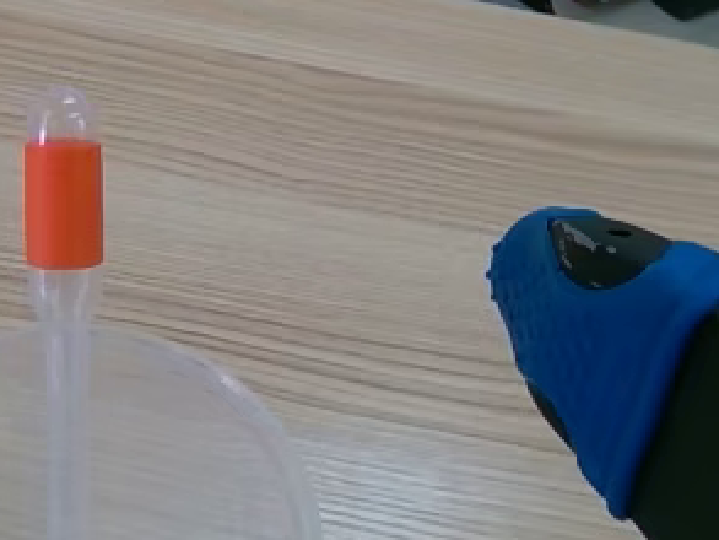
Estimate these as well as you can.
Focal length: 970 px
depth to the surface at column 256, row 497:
165 mm
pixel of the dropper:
column 62, row 371
